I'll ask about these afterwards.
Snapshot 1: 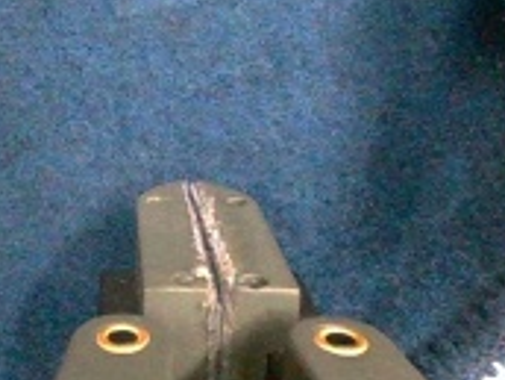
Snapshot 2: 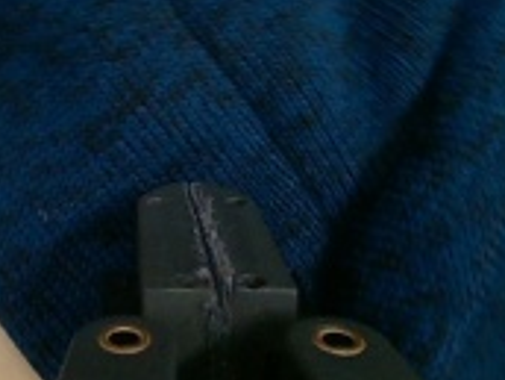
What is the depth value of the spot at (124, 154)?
About 10 cm.
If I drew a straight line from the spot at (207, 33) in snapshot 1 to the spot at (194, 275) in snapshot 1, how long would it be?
About 5 cm.
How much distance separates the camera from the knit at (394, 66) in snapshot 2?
About 13 cm.
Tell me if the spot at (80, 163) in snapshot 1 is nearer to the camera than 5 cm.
No.
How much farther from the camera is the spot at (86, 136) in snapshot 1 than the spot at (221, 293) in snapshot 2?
3 cm.
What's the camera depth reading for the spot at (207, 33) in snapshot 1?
About 12 cm.
